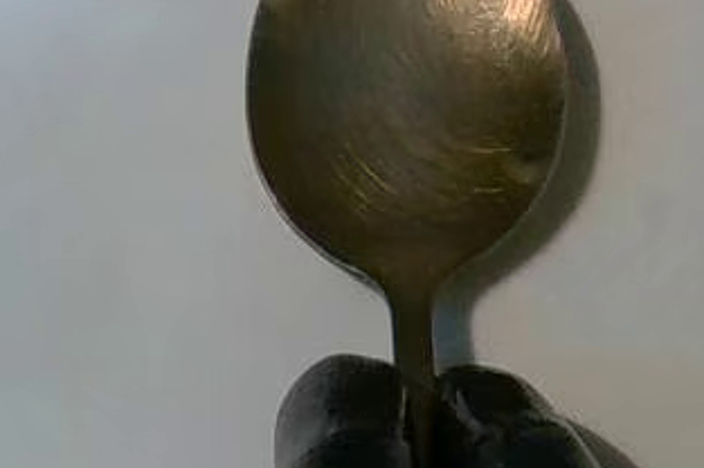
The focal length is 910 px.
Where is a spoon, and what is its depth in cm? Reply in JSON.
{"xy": [410, 48], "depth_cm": 11.8}
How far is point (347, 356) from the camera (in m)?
0.110
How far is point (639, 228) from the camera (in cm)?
11.1
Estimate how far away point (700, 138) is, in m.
0.115
